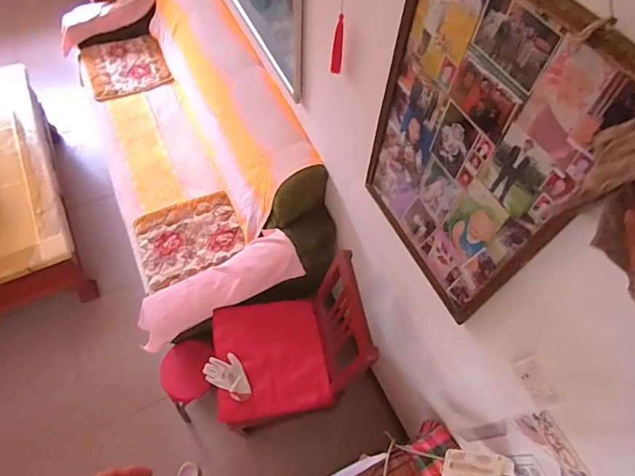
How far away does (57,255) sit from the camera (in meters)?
1.57

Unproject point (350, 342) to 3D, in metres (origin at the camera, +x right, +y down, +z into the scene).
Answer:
(0.098, 0.309, 1.221)

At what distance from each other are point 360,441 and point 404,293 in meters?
0.76

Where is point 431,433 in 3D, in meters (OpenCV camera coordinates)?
(0.337, 0.573, 1.205)

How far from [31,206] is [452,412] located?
174.6 cm

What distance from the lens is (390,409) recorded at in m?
1.55

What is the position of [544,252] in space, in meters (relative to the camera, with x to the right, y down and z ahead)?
(0.350, 0.022, 0.628)

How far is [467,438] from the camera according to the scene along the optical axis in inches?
42.31

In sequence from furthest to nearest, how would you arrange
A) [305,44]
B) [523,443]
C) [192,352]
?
[192,352]
[305,44]
[523,443]

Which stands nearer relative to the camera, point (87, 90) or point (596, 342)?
point (596, 342)

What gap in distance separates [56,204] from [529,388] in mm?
1801

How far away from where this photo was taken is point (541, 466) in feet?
2.69

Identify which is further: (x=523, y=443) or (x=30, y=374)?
(x=30, y=374)

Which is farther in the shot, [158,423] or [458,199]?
[158,423]

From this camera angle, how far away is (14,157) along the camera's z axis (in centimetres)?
179.0

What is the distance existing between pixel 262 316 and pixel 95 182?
60.85 inches

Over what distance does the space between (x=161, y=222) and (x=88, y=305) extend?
22.28 inches

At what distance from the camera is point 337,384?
4.369 ft

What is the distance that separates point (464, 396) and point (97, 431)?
1649 millimetres

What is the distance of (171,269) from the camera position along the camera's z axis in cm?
164.5

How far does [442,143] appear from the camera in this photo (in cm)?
72.9

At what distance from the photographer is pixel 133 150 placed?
6.640 feet

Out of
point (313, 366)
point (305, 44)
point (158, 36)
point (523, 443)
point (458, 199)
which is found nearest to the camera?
point (458, 199)
